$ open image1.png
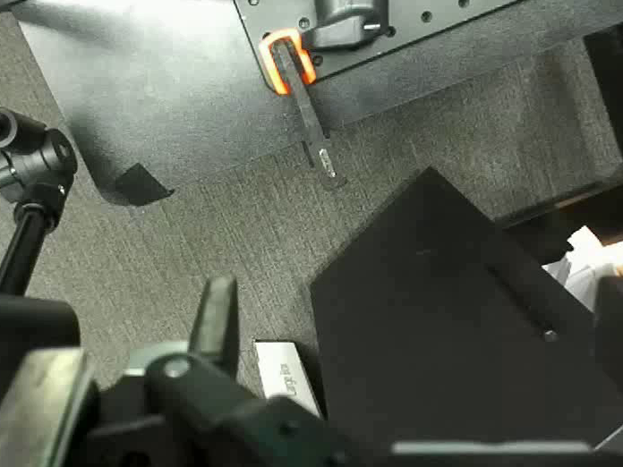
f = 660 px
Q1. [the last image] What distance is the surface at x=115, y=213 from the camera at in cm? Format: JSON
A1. {"result_cm": 128.6}

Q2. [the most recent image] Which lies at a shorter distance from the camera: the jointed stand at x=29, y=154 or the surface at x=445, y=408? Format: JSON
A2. {"result": "jointed stand at x=29, y=154"}

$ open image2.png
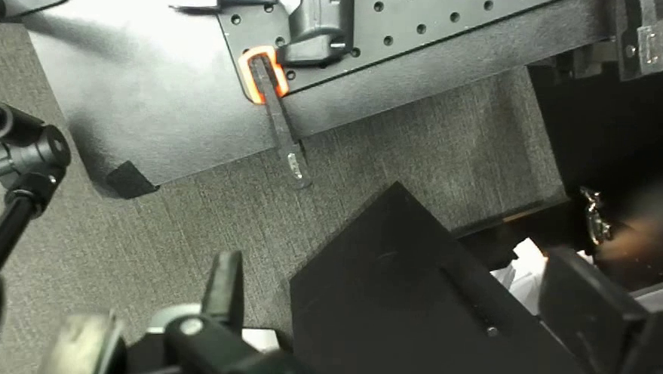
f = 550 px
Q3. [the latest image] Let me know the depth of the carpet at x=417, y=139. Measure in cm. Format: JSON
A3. {"result_cm": 125.6}

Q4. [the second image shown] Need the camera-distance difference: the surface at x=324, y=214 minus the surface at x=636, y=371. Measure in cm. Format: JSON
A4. {"result_cm": 118.2}

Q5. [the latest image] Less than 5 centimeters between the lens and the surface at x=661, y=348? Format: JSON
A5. {"result": false}

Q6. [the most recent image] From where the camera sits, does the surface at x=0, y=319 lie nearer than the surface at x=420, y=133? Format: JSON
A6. {"result": true}

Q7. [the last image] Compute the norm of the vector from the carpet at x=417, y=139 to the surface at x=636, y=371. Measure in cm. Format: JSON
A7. {"result_cm": 117.4}

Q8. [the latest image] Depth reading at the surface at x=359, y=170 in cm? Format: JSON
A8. {"result_cm": 126.3}

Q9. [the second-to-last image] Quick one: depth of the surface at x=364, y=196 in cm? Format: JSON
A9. {"result_cm": 130.0}

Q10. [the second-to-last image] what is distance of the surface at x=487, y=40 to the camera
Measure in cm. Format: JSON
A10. {"result_cm": 45.3}

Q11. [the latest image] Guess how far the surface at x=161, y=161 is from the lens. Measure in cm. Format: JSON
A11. {"result_cm": 44.3}

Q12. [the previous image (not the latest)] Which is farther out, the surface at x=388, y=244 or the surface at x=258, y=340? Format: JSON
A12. {"result": "surface at x=258, y=340"}

